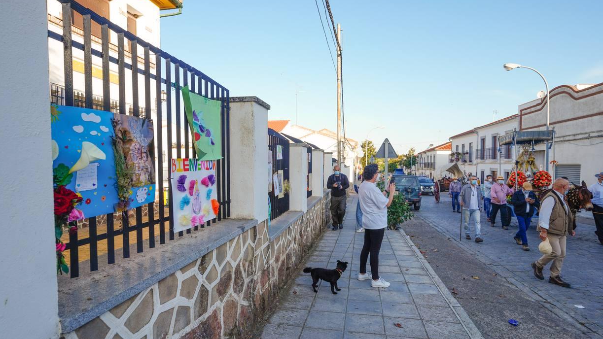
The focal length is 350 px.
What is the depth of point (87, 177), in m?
1.92
